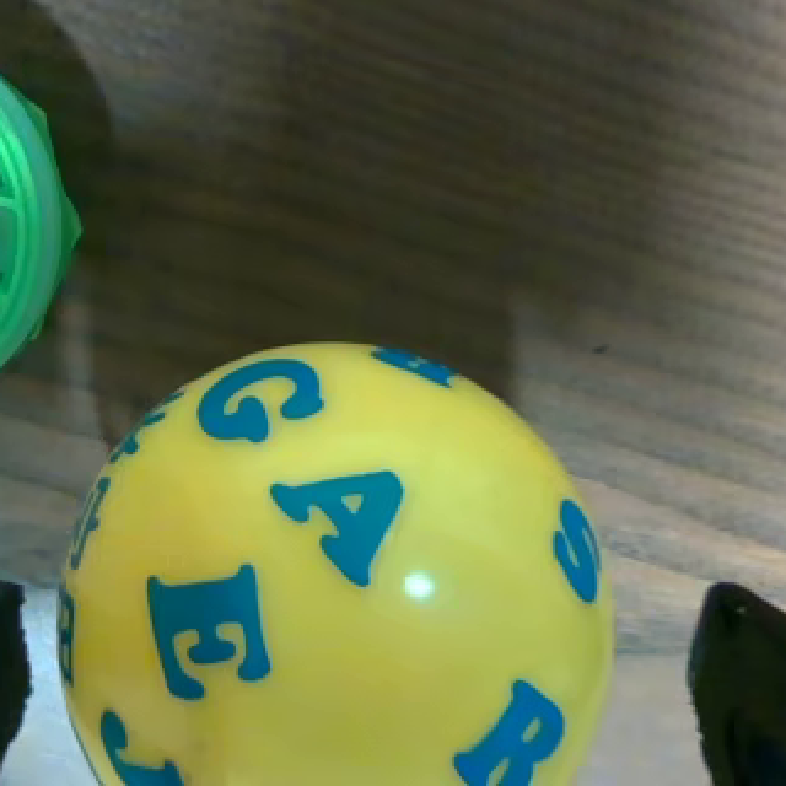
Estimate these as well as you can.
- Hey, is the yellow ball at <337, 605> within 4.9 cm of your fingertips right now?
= yes
